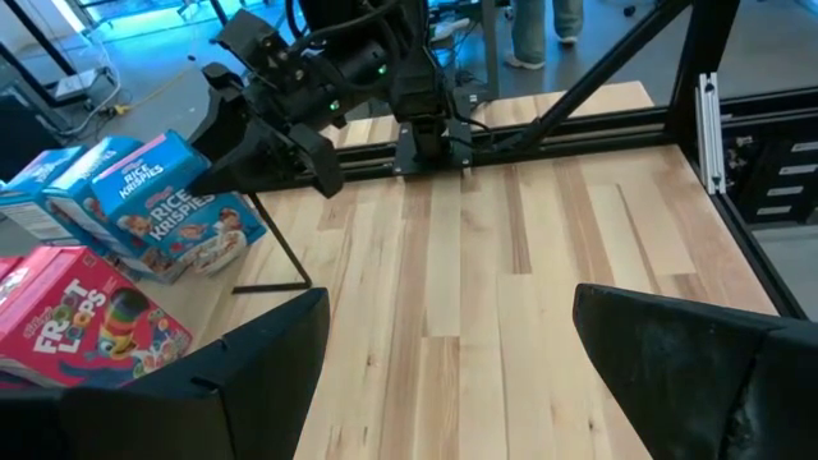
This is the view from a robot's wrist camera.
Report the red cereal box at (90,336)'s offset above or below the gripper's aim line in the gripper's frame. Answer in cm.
10 down
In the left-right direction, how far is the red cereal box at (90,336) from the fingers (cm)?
22 to the left
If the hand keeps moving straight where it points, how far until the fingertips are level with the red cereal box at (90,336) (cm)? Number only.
13
